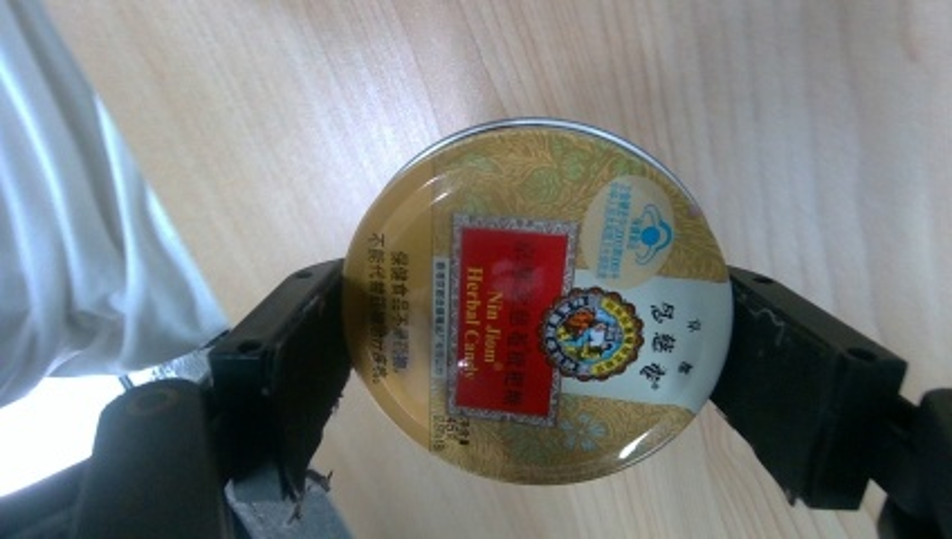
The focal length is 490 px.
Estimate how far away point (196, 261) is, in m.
0.197
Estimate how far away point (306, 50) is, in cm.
16.3
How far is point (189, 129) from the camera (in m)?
0.178
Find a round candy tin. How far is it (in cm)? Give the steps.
Position in the image: (537, 286)
Edges: (344, 300), (730, 300)
Size in pixels = 730 - 344 = 386 px
Actual size ≈ 6.6 cm
Distance = focal length · actual size / size in pixels = 490 · 6.6 / 386 = 8.4 cm
